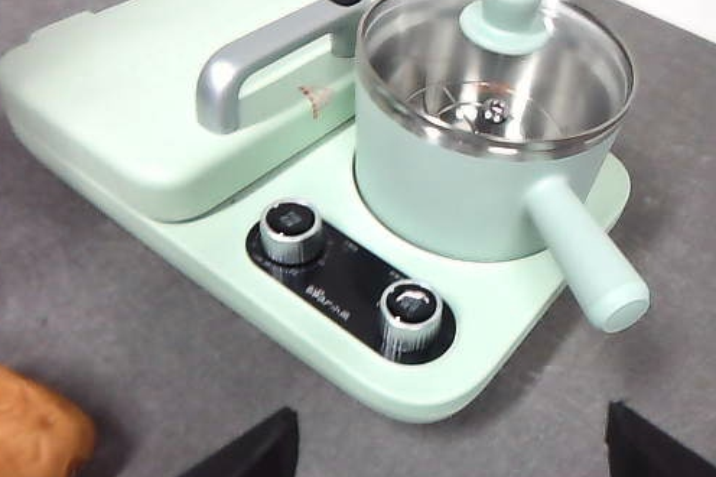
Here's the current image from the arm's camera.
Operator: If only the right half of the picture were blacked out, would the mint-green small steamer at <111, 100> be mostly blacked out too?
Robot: No
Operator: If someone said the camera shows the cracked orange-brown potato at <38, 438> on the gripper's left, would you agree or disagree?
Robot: Agree
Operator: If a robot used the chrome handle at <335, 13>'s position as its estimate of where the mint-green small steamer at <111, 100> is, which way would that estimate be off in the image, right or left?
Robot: Right
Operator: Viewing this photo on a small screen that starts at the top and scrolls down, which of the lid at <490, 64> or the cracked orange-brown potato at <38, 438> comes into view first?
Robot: The lid
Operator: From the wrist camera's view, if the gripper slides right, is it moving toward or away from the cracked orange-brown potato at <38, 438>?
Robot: Away from
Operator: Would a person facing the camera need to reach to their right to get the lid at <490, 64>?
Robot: No
